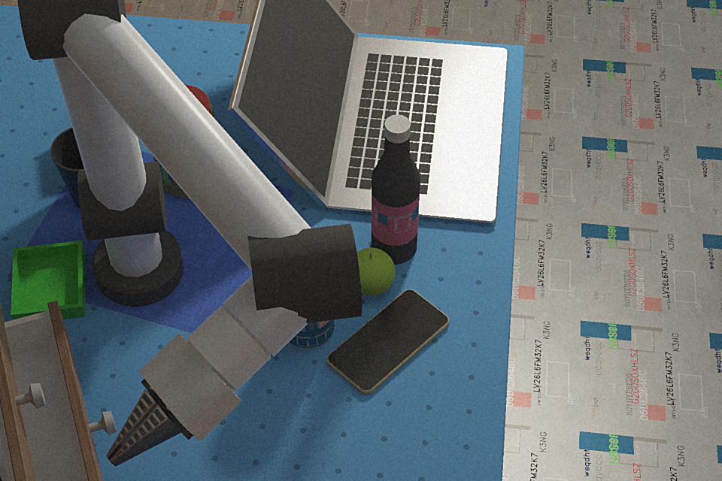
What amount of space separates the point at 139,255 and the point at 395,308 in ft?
1.06

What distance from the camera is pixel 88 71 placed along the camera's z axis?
3.897 ft

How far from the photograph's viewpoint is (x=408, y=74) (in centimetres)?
181.5

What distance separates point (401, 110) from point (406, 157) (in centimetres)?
30.1

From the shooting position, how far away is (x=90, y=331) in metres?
1.55

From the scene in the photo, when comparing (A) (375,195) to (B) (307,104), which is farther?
(B) (307,104)

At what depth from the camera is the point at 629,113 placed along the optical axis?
2836 mm

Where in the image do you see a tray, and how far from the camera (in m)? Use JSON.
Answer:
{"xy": [49, 279], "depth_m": 1.595}

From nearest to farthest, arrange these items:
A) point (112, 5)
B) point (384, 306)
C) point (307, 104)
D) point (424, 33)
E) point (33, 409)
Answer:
point (112, 5), point (33, 409), point (384, 306), point (307, 104), point (424, 33)

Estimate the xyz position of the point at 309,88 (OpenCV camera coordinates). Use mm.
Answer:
(-70, -208, 1701)

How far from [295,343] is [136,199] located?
0.26m

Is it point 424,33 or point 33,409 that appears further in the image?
point 424,33

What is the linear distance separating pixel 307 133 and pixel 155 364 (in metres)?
0.61

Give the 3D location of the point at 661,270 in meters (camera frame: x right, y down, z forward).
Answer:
(0.617, 0.063, 2.557)

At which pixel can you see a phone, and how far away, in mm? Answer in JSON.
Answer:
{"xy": [387, 341], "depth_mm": 1528}

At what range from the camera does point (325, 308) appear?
1.10m

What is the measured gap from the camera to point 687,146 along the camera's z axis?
9.098ft

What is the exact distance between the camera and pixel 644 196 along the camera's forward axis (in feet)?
8.80

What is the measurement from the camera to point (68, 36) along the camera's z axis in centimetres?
119.0
